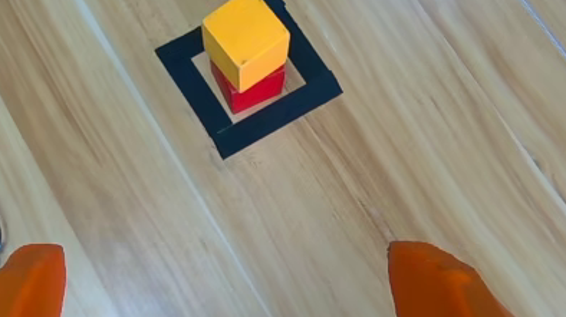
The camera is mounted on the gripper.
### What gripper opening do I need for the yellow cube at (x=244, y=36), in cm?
Close to 4.9cm.

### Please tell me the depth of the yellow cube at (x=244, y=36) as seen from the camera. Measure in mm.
Approximately 339mm.

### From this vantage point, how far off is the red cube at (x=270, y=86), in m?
About 0.394m from the camera.

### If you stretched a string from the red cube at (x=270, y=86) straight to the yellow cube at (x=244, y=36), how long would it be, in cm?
6.1cm

